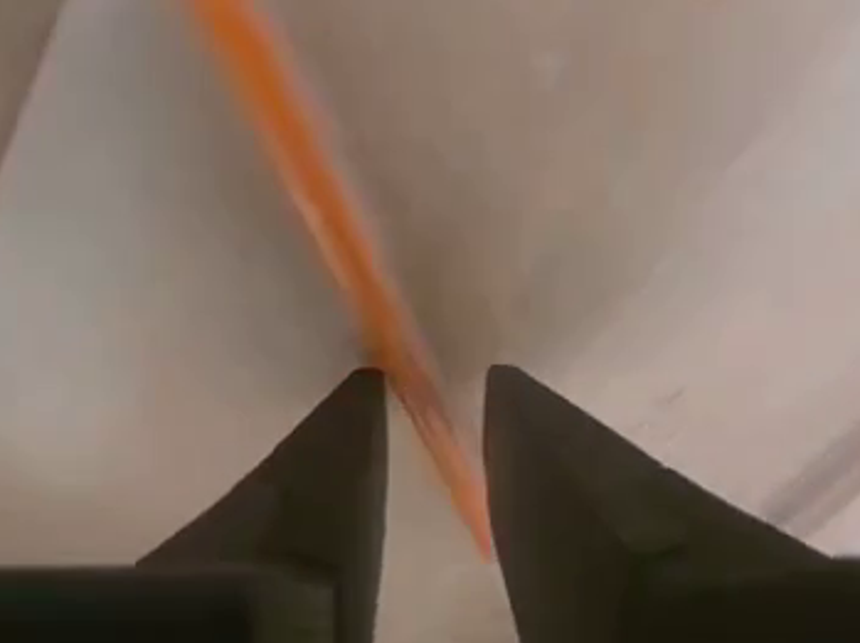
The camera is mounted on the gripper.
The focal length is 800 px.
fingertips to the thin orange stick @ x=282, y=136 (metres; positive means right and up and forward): -0.02, +0.04, -0.01
